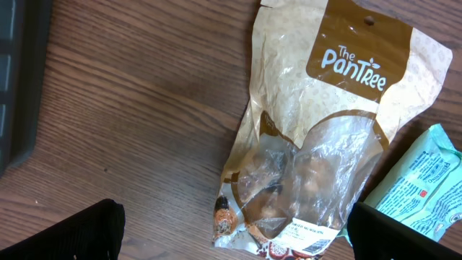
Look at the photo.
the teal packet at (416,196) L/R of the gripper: right
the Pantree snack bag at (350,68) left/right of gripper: right
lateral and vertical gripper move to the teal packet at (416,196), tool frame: right by 15 cm, down by 6 cm
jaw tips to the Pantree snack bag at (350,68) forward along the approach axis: 9 cm
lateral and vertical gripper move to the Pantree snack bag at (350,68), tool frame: right by 8 cm, up by 4 cm
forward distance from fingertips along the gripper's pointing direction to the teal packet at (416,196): 7 cm
